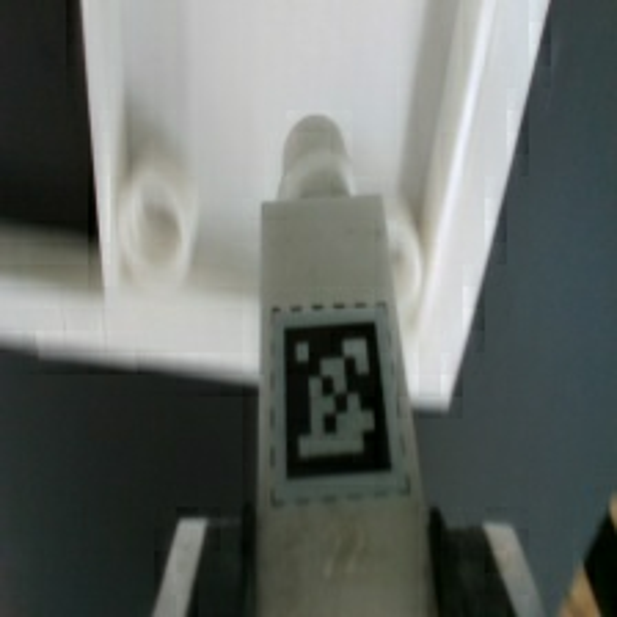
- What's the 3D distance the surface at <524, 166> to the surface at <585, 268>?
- 59 millimetres.
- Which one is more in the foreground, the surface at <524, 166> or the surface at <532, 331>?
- The surface at <524, 166>.
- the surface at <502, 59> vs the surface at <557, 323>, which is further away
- The surface at <557, 323>.
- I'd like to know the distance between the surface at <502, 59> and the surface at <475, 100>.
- 14 millimetres.
